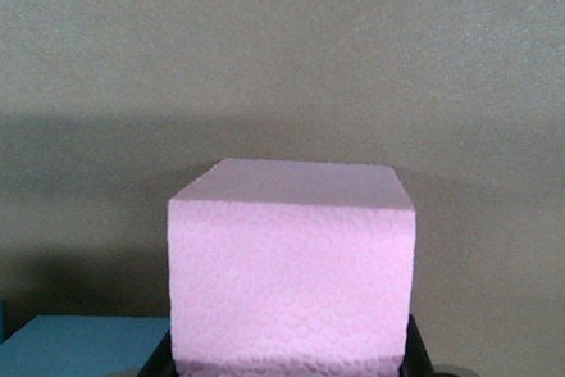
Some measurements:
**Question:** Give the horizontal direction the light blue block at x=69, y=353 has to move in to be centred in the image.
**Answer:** right

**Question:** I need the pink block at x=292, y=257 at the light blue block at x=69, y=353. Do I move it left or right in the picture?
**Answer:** left

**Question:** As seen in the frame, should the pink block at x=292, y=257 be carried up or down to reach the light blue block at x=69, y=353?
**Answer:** down

